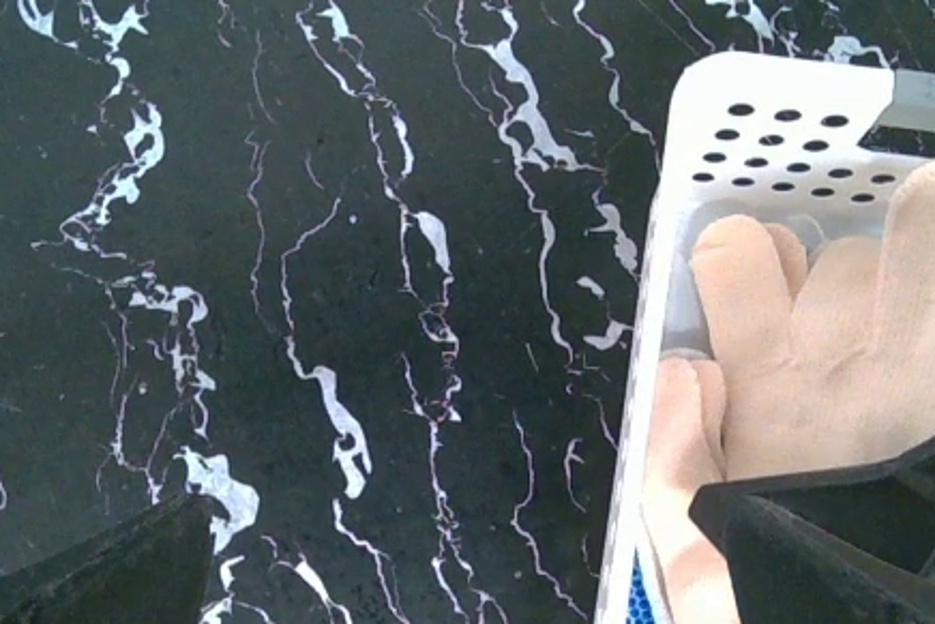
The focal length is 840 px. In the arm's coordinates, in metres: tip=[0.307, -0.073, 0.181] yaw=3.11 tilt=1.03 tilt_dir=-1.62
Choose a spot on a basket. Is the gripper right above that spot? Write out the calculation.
Basket: at (766, 129)
Going straight down, the gripper lands at: (466, 532)
Error right in the picture ≈ 0.097 m
Error up in the picture ≈ 0.127 m
Picture right, in the arm's axes = (cos(yaw), sin(yaw)) = (cos(3.11), sin(3.11)) = (-1.000, 0.032)
Picture up, in the arm's axes = (-sin(yaw), cos(yaw)) = (-0.032, -1.000)
Move = error right × picture right + error up × picture up = 0.097 × (-1.000, 0.032) + 0.127 × (-0.032, -1.000) = (-0.101, -0.124) m
New position = tip + move = (0.307, -0.073) + (-0.101, -0.124) = (0.206, -0.197) m
Distance to move = √((-0.101)² + (-0.124)²) = 0.160 m
Lined up (within 0.02 m)? 0.160 ≥ 0.02, so no
